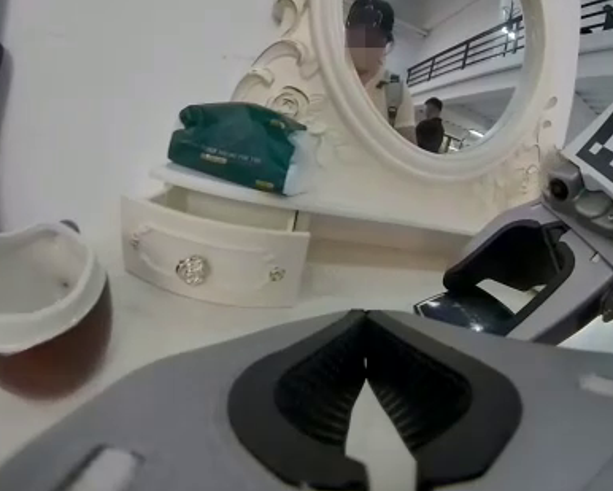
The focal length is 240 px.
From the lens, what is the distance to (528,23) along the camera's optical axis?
241mm

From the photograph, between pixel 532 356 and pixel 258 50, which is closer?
pixel 532 356

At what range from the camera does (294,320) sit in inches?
8.82

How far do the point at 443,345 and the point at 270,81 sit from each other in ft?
1.190

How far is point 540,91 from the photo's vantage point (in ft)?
0.935

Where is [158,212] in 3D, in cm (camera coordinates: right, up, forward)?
(-12.2, 2.3, 18.9)

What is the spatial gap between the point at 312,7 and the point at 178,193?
1.030 feet

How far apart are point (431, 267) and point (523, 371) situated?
364mm

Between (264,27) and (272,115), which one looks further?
(264,27)

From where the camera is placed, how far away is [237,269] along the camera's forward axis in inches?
8.11

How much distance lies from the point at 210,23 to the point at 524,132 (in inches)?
24.50

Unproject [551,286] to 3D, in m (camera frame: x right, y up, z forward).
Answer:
(0.145, -0.034, 0.102)

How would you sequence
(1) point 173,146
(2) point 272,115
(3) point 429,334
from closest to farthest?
(3) point 429,334, (2) point 272,115, (1) point 173,146

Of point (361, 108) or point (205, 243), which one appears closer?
point (205, 243)

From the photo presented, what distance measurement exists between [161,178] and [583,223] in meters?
0.373

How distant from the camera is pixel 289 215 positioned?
0.857 ft

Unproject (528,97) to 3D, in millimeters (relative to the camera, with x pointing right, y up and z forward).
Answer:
(458, 296, 303)

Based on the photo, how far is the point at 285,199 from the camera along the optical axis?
24.5 cm

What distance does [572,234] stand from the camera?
10.4cm

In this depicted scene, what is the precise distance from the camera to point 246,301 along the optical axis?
0.721ft

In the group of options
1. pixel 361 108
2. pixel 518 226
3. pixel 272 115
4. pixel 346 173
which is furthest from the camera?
pixel 346 173

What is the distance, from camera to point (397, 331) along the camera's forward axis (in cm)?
8.9

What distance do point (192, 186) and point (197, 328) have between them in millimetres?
133
